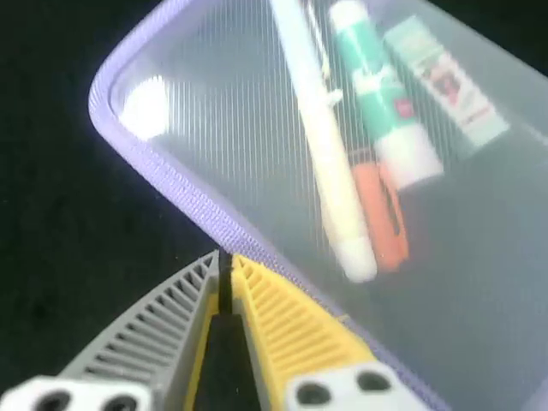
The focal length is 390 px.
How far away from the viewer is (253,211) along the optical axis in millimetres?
164

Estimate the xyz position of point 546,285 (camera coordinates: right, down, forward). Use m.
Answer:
(0.110, 0.033, 0.152)

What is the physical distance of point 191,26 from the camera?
189 millimetres

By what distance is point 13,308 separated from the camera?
157mm

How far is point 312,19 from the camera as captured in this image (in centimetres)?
18.7

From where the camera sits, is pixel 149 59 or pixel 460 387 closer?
pixel 460 387

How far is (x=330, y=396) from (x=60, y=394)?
4.9 centimetres

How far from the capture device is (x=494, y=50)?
0.18 m

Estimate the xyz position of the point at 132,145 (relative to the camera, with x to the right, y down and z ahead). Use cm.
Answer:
(-5.8, -2.4, 17.0)

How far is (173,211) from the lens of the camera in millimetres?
167

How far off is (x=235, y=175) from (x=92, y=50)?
0.10 meters

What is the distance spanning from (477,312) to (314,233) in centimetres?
6.8

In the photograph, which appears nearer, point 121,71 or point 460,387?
point 460,387

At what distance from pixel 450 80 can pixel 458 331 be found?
0.355 ft

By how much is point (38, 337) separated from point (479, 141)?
19.9 cm

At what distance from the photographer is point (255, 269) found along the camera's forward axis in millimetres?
123

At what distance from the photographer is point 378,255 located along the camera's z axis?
0.16m

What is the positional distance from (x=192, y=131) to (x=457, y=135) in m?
0.12

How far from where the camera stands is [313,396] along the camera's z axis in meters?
0.07

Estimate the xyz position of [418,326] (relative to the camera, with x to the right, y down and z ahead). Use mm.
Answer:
(59, 48, 150)
